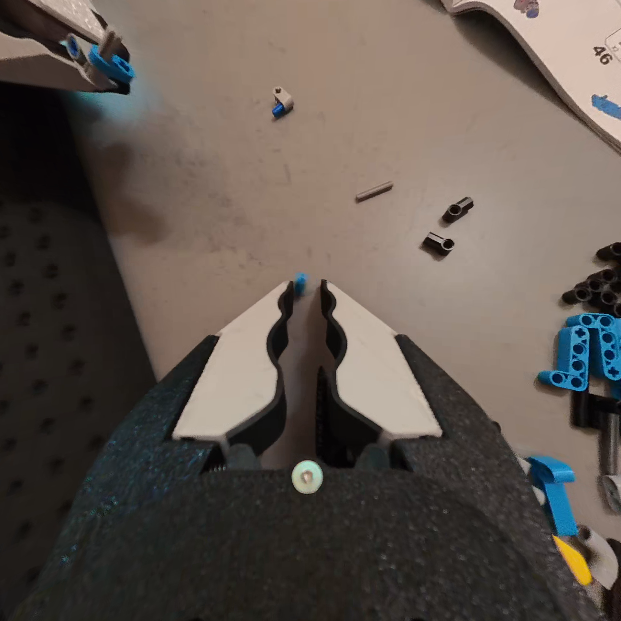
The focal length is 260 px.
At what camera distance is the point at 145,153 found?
191mm

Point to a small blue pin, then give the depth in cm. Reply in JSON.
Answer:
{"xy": [300, 282], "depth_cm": 15.2}

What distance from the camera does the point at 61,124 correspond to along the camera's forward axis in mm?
194

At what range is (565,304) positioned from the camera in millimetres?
138

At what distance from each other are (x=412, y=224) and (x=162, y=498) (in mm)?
165

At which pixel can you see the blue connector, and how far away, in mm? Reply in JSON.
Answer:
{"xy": [111, 69], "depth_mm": 104}

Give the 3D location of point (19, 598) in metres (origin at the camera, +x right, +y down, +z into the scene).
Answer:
(-0.137, 0.135, 0.122)

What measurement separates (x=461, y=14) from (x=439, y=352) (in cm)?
23.5

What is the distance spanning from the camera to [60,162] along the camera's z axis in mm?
181

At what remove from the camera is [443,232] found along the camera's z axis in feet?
0.505

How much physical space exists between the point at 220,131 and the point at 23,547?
262 millimetres

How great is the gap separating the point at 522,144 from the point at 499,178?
2.6 cm

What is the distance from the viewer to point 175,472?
0.056m

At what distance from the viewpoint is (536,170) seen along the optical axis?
0.154 meters

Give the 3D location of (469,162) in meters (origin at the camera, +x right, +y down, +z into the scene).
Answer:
(0.098, -0.091, 0.160)

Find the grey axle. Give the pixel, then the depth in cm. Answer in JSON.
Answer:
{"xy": [374, 191], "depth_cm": 16.0}

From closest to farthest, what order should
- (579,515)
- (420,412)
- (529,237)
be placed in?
(420,412), (579,515), (529,237)

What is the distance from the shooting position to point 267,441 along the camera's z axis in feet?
0.241

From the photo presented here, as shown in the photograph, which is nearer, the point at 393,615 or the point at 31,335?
the point at 393,615

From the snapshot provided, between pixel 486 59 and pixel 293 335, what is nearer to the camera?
pixel 293 335
